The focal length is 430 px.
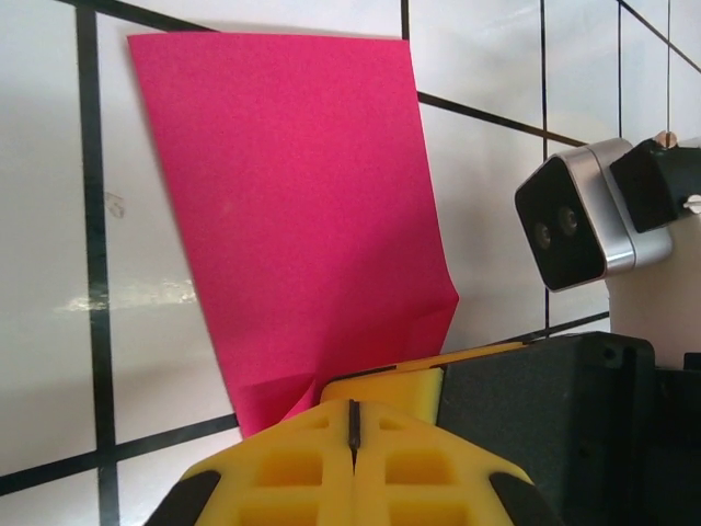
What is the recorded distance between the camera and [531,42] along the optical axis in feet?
0.68

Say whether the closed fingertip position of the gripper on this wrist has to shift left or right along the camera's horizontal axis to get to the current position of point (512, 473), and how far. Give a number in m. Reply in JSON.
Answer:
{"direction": "right", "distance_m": 0.023}

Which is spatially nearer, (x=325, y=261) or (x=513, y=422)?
(x=513, y=422)

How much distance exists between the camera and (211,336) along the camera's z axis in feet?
0.36

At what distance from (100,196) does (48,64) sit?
0.092ft

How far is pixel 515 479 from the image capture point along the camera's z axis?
62 mm

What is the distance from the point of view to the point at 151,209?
0.333 ft

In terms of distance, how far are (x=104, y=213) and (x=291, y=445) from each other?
6.5 cm

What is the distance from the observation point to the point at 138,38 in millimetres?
99

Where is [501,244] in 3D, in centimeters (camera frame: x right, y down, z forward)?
(6.8, -0.9, 19.3)

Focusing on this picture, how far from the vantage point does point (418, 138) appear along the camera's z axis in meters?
0.16

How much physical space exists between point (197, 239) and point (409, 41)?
0.347 feet

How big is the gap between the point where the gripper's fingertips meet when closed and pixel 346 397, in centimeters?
2.8

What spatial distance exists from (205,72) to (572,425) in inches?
4.96

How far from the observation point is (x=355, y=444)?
0.07 metres

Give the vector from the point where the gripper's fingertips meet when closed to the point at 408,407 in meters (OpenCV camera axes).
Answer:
(0.013, 0.000, 0.012)

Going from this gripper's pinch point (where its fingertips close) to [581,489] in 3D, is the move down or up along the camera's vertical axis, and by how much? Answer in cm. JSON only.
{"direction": "down", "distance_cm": 2.0}

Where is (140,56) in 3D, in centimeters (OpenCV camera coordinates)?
(-4.8, -4.8, 9.9)

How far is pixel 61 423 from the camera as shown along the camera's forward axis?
0.09 metres

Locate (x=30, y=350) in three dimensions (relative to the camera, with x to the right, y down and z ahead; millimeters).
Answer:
(-65, 17, 87)

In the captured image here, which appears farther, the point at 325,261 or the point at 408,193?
the point at 408,193

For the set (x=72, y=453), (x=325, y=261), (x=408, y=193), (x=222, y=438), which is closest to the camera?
(x=72, y=453)

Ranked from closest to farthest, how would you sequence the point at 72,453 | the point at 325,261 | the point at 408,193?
the point at 72,453 → the point at 325,261 → the point at 408,193

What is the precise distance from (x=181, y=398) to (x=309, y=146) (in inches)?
3.05

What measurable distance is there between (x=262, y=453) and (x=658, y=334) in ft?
0.41

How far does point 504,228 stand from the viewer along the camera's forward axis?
19.4 cm

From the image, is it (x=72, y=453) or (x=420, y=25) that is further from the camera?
(x=420, y=25)
